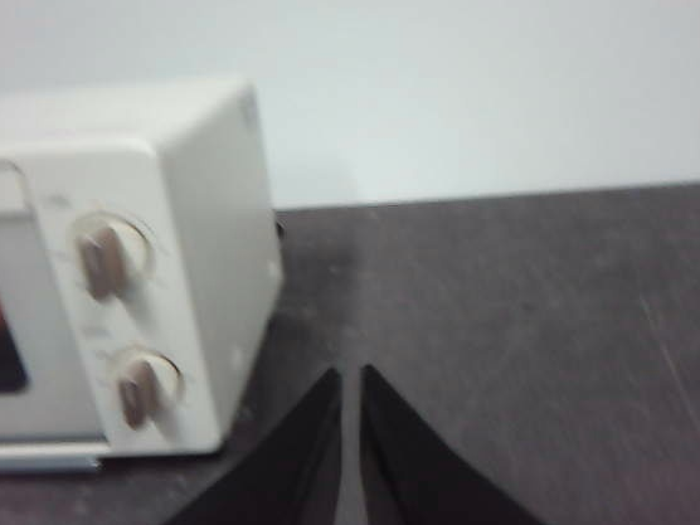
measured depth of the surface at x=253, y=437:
14 in
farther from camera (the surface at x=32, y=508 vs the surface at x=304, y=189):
The surface at x=304, y=189
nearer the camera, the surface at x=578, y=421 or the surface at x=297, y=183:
The surface at x=578, y=421
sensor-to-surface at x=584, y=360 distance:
16 in
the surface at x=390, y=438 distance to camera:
4 in
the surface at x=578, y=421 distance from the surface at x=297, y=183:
19 in
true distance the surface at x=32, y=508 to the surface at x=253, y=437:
5 in
